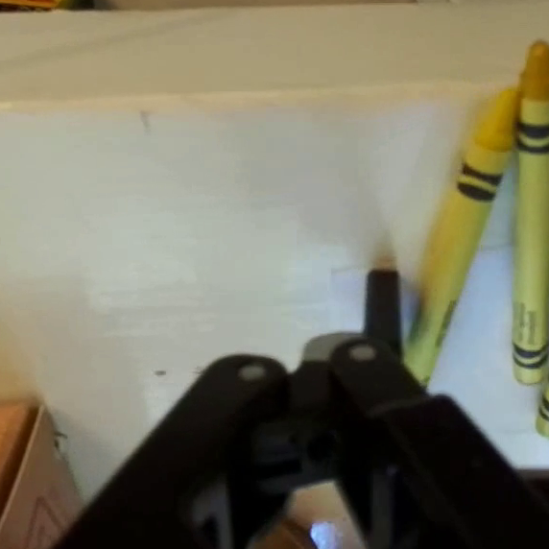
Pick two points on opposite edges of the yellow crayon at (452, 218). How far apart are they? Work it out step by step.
Actual size ≈ 1.1 cm
Edge pixels: (436, 213), (483, 230)
Apparent size = sqrt((483 - 436)^2 + (230 - 213)^2) = 50 px
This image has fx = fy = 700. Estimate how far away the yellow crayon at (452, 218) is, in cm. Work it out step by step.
Distance = focal length * actual size / apparent size = 700 * 1.1 / 50 = 15.4 cm
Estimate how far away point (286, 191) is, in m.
0.150
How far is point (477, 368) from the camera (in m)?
0.186
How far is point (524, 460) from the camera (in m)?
0.211
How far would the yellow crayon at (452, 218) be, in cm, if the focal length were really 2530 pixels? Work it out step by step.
Distance = focal length * actual size / apparent size = 2530 * 1.1 / 50 = 55.7 cm
